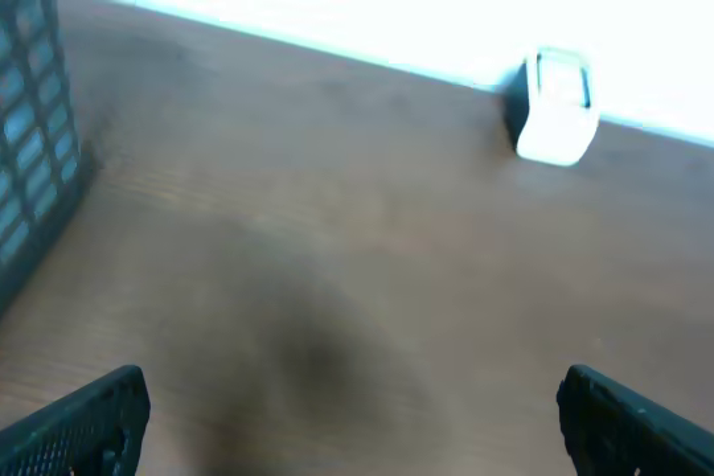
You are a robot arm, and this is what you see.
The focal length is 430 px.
Question: Q: lateral offset of the grey slatted basket @ (7, 165) from the end effector's fingertips. Answer in cm.
Answer: 20.1 cm to the left.

Question: What's the approach-axis offset to the grey slatted basket @ (7, 165) from the fingertips (cm)?
Answer: ~17.2 cm.

